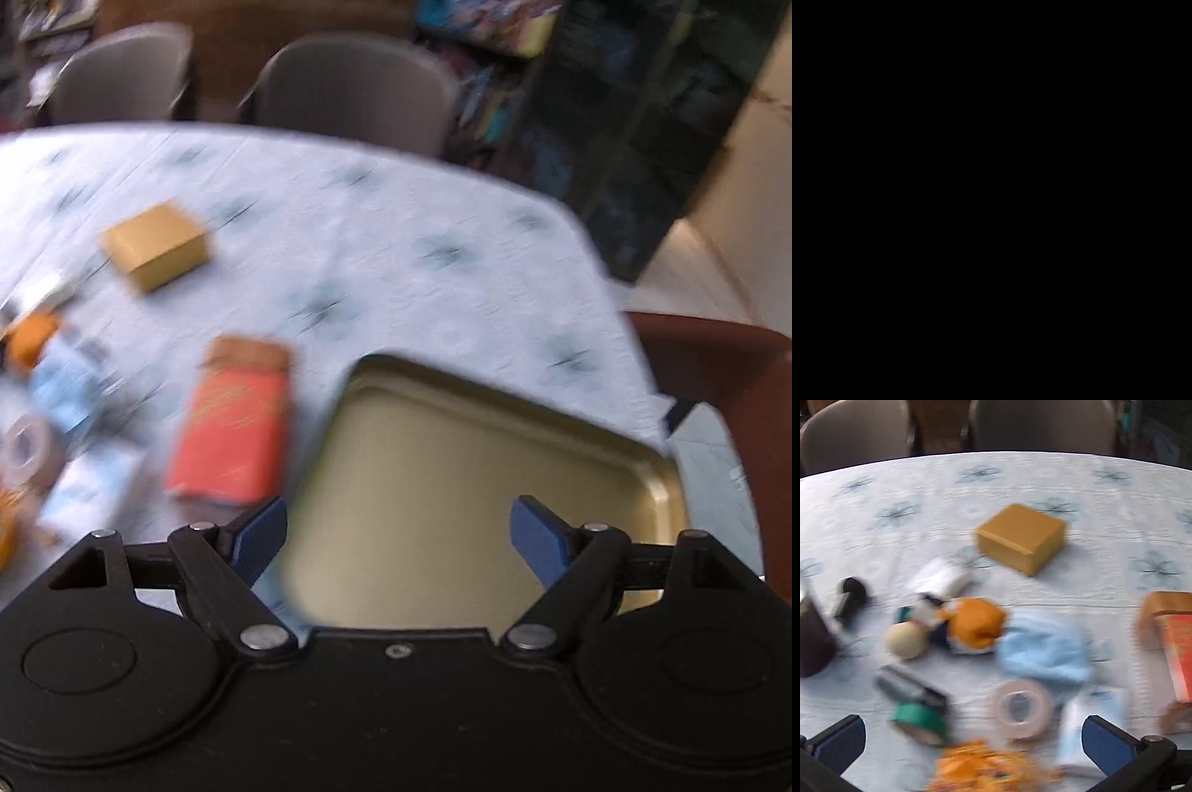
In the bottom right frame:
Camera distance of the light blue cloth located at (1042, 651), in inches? Looks like 10.7 in.
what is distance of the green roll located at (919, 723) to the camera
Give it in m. About 0.250 m from the camera.
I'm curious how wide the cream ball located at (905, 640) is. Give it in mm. I'd estimate 43 mm.
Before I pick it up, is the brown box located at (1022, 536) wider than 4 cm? Yes
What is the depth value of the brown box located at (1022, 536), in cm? 39.4 cm from the camera.
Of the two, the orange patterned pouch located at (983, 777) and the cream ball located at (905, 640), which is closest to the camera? The orange patterned pouch sits closer.
